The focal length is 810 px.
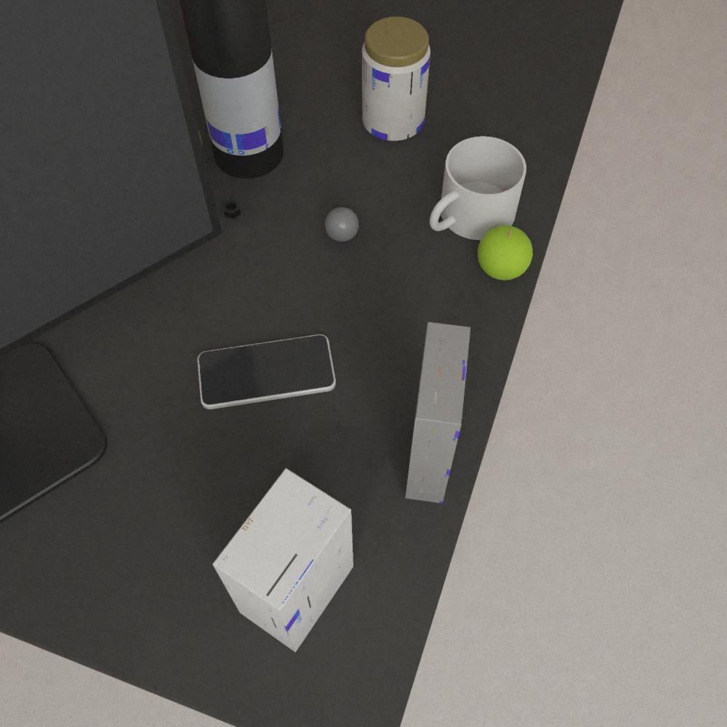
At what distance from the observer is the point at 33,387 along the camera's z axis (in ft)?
2.791

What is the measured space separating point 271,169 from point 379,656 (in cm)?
59.5

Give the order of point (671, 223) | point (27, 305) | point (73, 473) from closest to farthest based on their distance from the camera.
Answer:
point (27, 305) → point (73, 473) → point (671, 223)

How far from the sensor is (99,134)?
63.1cm

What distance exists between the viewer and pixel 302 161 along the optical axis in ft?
3.360

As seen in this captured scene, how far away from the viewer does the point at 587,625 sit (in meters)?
1.492

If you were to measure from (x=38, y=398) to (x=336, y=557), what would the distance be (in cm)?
38.0

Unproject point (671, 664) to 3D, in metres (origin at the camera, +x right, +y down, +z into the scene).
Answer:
(0.553, 0.541, 1.458)

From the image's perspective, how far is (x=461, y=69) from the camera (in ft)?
3.639

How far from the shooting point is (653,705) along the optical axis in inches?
56.06

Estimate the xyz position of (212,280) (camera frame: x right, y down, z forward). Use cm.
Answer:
(-17.3, -9.6, 93.2)

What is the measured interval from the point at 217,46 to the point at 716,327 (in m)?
1.380

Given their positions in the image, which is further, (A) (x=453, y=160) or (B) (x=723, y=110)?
(B) (x=723, y=110)

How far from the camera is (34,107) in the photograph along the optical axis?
579 millimetres

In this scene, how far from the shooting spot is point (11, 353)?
0.871 meters

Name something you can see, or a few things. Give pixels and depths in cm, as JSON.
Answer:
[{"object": "jar", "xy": [395, 78], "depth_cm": 94.8}, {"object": "ball", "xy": [342, 224], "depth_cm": 92.8}]

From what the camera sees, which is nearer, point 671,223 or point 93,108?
point 93,108

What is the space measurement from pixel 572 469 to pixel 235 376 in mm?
986
